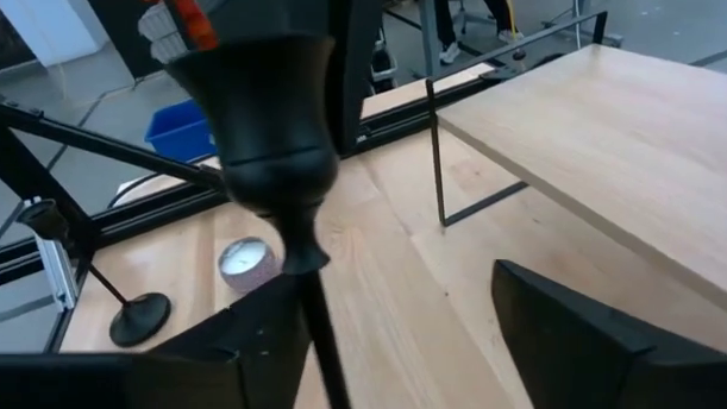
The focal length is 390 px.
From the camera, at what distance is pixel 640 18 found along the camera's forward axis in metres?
2.759

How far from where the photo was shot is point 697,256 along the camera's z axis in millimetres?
189

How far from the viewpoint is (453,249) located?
1.379ft

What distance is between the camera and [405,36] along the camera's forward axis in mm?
3582

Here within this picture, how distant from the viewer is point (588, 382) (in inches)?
2.58

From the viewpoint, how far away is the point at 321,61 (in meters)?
0.070

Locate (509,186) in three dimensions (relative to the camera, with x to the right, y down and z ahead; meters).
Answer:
(0.183, -0.023, 0.480)

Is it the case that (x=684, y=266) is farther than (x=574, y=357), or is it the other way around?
(x=684, y=266)

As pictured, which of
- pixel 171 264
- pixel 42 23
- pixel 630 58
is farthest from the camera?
pixel 42 23

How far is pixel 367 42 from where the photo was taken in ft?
0.269

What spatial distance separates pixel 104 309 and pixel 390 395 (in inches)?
14.84

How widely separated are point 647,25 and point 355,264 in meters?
3.219

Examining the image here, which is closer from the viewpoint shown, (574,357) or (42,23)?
(574,357)

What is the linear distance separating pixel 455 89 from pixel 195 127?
173.2 centimetres

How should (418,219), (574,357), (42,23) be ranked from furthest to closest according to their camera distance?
(42,23) > (418,219) > (574,357)

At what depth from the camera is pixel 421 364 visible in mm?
329

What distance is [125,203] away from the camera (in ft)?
2.015

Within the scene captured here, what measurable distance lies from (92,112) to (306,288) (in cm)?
461.1

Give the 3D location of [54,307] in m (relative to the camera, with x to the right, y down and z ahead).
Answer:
(-0.421, 0.140, 0.518)

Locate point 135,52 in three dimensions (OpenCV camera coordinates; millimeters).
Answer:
(-2174, -1442, 3643)

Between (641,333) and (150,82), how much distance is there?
16.085 ft

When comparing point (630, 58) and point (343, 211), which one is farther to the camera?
point (343, 211)

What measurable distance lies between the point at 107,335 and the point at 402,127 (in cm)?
48.5
